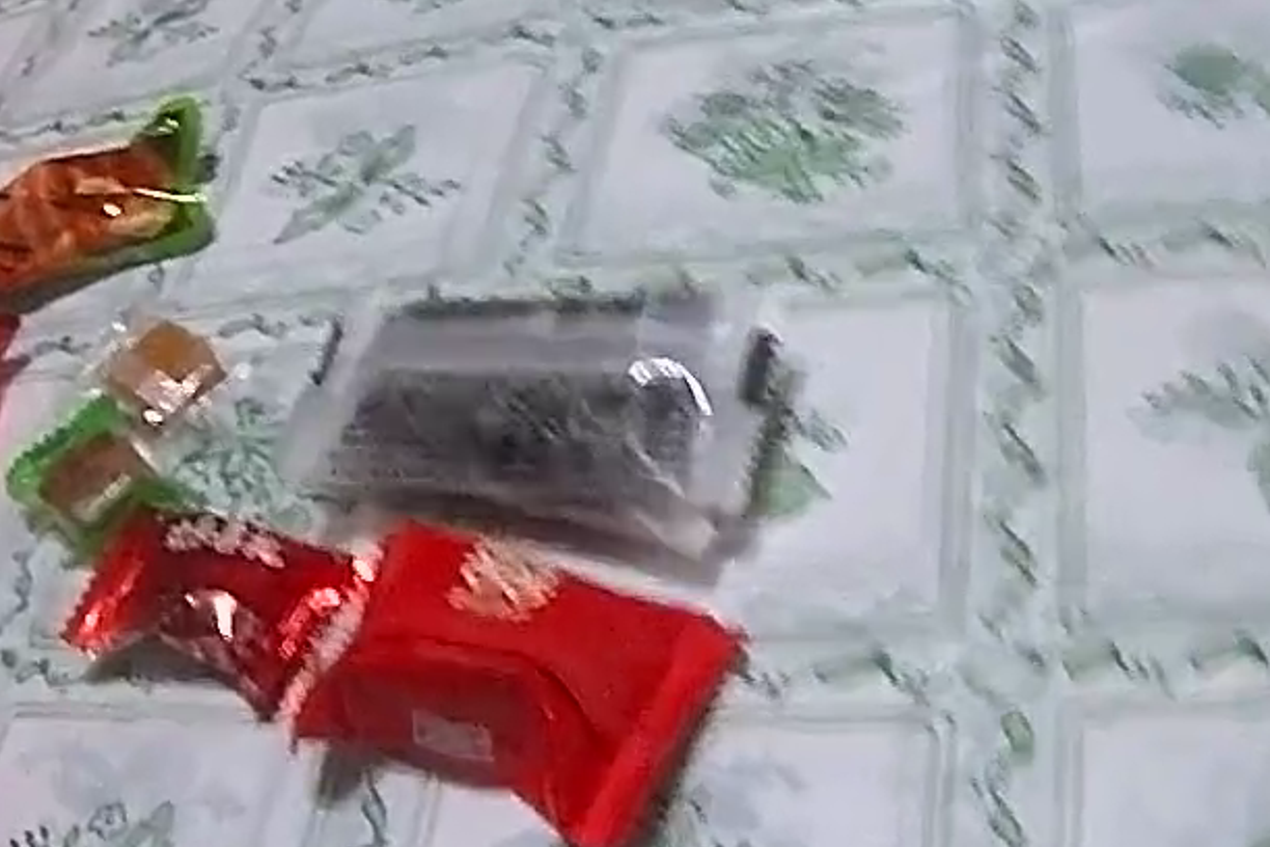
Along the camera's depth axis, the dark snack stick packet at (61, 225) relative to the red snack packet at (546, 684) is farther.
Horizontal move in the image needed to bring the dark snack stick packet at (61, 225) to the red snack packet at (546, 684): right.
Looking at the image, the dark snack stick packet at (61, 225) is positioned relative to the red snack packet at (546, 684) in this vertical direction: up.
